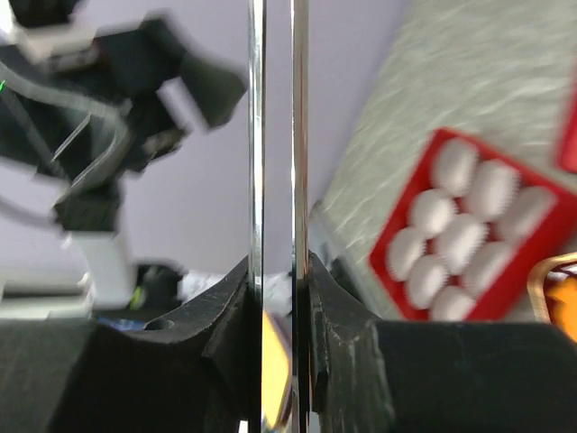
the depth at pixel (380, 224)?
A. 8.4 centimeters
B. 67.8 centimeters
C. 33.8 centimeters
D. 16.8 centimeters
B
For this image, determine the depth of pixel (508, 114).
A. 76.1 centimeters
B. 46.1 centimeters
B
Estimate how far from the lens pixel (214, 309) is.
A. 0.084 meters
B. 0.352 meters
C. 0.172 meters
A
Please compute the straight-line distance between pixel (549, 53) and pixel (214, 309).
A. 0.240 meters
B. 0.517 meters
B
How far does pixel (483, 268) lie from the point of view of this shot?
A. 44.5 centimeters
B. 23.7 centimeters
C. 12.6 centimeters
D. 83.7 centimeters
A
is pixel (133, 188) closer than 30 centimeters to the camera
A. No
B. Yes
A
